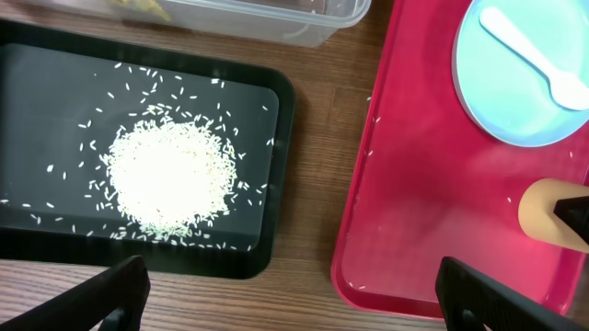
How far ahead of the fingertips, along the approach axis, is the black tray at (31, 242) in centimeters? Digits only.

14.0

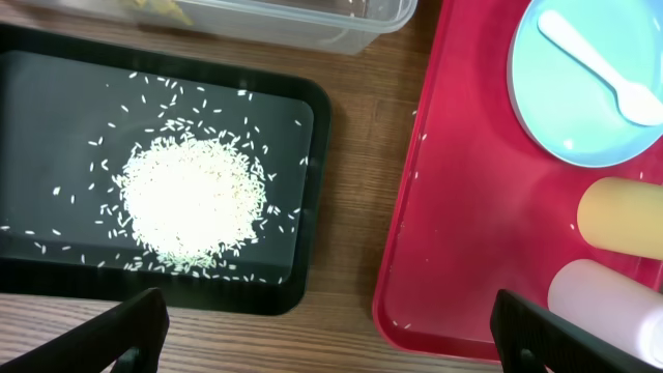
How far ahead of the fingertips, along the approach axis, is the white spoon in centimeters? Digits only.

25.6

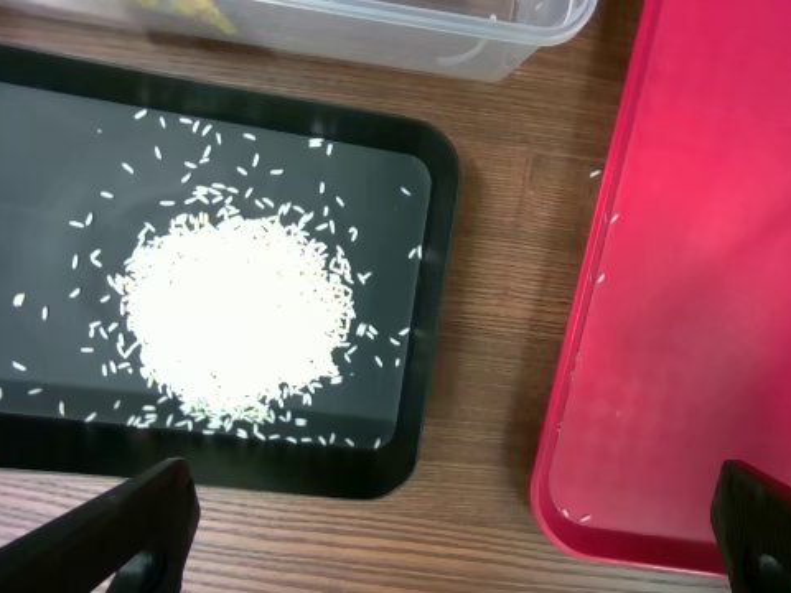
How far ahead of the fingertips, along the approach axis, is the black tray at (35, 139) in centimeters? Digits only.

19.6

